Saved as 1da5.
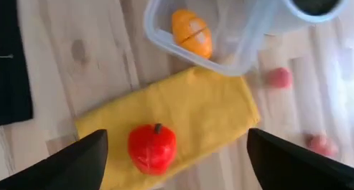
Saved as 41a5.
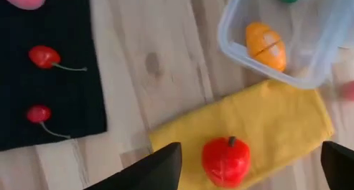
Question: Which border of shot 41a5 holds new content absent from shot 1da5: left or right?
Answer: Left

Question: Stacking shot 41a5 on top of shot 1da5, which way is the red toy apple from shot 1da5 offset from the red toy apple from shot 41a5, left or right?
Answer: Left

